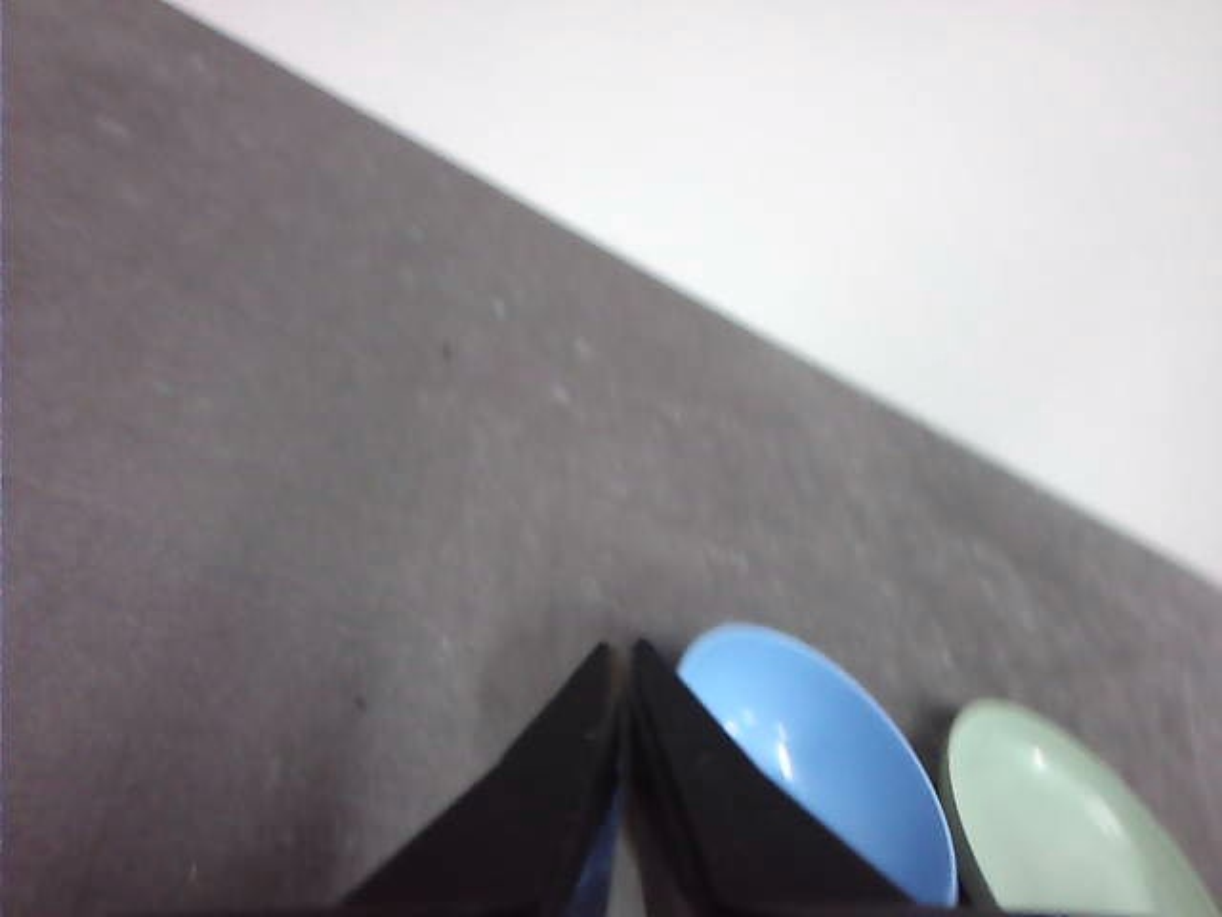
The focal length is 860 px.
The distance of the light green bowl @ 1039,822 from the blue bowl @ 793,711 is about 21.1 cm.
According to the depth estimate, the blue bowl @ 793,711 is 39.3 cm from the camera.
